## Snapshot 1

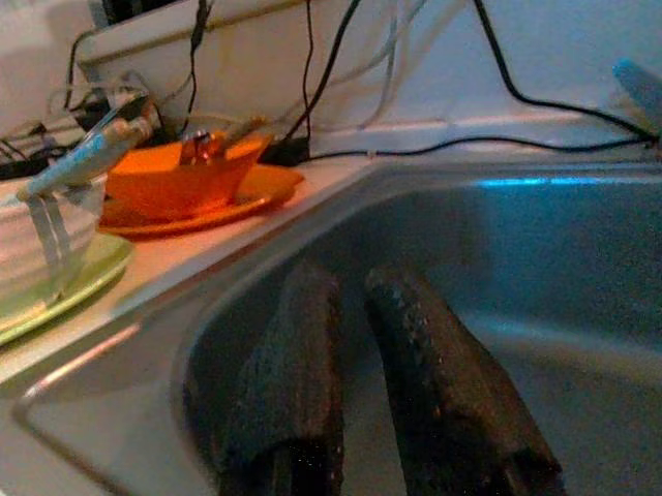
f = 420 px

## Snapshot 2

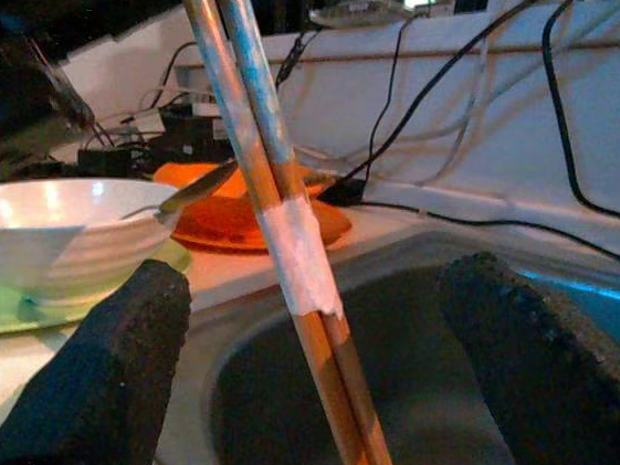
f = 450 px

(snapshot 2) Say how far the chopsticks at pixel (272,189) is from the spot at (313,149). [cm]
roughly 56.4 centimeters
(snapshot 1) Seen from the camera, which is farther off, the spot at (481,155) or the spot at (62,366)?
the spot at (481,155)
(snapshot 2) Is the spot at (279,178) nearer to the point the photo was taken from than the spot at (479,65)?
yes
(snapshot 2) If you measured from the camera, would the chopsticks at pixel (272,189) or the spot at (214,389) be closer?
the chopsticks at pixel (272,189)
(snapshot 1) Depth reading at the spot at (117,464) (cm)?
roughly 13.1 centimeters
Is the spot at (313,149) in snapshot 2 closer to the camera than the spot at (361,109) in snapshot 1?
no
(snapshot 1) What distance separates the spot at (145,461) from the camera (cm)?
roughly 13.1 centimeters
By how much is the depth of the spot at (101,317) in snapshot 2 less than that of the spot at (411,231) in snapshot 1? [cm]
30.7 centimeters
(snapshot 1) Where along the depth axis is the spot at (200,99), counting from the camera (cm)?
roughly 64.2 centimeters
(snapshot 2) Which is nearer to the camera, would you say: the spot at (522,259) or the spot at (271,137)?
the spot at (271,137)
